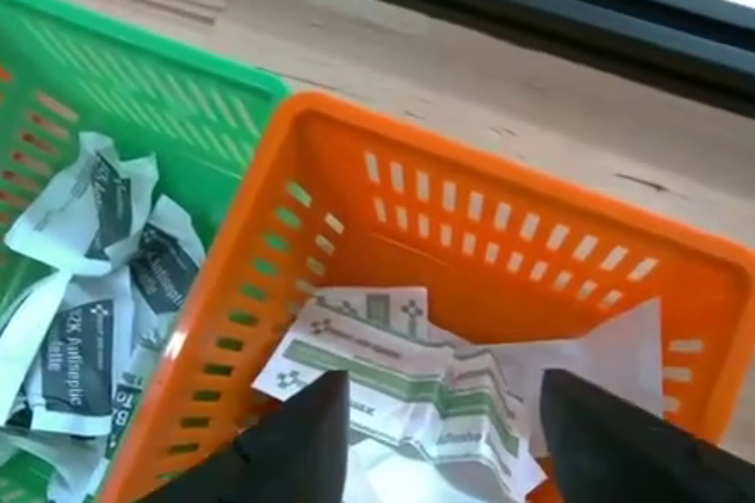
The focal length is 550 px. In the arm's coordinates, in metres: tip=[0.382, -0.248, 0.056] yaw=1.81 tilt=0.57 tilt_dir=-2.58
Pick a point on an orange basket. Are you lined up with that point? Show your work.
Orange basket: pixel (374, 204)
Where the gripper would land: (471, 391)
Gap right in the image ≈ -0.027 m
Gap up in the image ≈ 0.054 m
Image right, in the arm's axes = (cos(yaw), sin(yaw)) = (cos(1.81), sin(1.81)) = (-0.237, 0.972)
Image up, in the arm's axes = (-sin(yaw), cos(yaw)) = (-0.972, -0.237)
Move = gap right × image right + gap up × image up = -0.027 × (-0.237, 0.972) + 0.054 × (-0.972, -0.237) = (-0.046, -0.039) m
Target = tip + move = (0.382, -0.248) + (-0.046, -0.039) = (0.336, -0.287) m
Length of the move = √((-0.046)² + (-0.039)²) = 0.060 m
Lined up (within 0.02 m)? 0.060 ≥ 0.02, so no
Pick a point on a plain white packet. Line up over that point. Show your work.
Plain white packet: pixel (75, 230)
Where the gripper would land: (471, 391)
Gap right in the image ≈ -0.128 m
Gap up in the image ≈ 0.053 m
Image right, in the arm's axes = (cos(yaw), sin(yaw)) = (cos(1.81), sin(1.81)) = (-0.237, 0.972)
Image up, in the arm's axes = (-sin(yaw), cos(yaw)) = (-0.972, -0.237)
Move = gap right × image right + gap up × image up = -0.128 × (-0.237, 0.972) + 0.053 × (-0.972, -0.237) = (-0.021, -0.137) m
Target = tip + move = (0.382, -0.248) + (-0.021, -0.137) = (0.361, -0.385) m
Length of the move = √((-0.021)² + (-0.137)²) = 0.139 m
Lined up to begin with (within 0.02 m)? 0.139 ≥ 0.02, so no
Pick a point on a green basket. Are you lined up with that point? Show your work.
Green basket: pixel (22, 72)
Where the gripper would land: (471, 391)
Gap right in the image ≈ -0.134 m
Gap up in the image ≈ 0.099 m
Image right, in the arm's axes = (cos(yaw), sin(yaw)) = (cos(1.81), sin(1.81)) = (-0.237, 0.972)
Image up, in the arm's axes = (-sin(yaw), cos(yaw)) = (-0.972, -0.237)
Move = gap right × image right + gap up × image up = -0.134 × (-0.237, 0.972) + 0.099 × (-0.972, -0.237) = (-0.064, -0.154) m
Target = tip + move = (0.382, -0.248) + (-0.064, -0.154) = (0.318, -0.402) m
Length of the move = √((-0.064)² + (-0.154)²) = 0.167 m
Lined up (within 0.02 m)? 0.167 ≥ 0.02, so no
